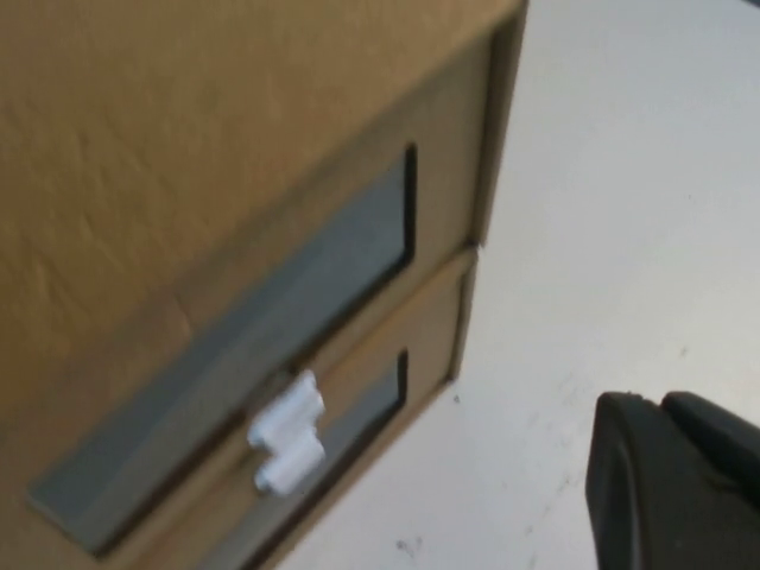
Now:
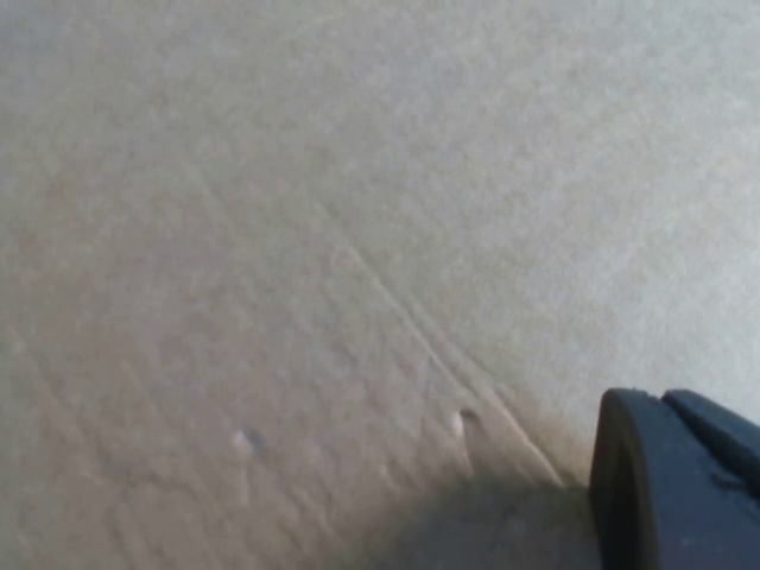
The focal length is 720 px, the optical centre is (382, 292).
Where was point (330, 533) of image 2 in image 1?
out of view
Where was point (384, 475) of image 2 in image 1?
[5, 128]
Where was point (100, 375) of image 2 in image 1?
out of view
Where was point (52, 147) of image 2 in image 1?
out of view
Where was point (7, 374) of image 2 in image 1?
out of view
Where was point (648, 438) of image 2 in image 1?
on the gripper
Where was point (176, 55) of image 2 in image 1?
out of view
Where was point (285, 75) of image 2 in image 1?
out of view
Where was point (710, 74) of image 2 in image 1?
out of view
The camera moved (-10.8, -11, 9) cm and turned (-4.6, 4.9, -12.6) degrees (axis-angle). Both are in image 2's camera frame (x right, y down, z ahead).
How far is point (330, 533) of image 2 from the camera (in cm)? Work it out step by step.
In image 1: out of view, so can't triangulate
Depth by eye ≈ 9.3 cm
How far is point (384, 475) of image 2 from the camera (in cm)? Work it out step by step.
In image 1: (5, 128)
Lens distortion: small
Corrected for the turn = (5, 128) rotated by (4.6, -4.9, 12.6) degrees = (-33, -36)
Disparity in y = -36 − 475 = -511 px
Pixels from centre = -36 − 292 = -328 px
Depth = (focal length × move down − pixels from centre × move ahead) ÷ disparity = (720 × (-11) − (-328) × 9) ÷ (-511) = (-7920 − (-2952)) ÷ (-511) = -4968 ÷ (-511) = 9.7 cm
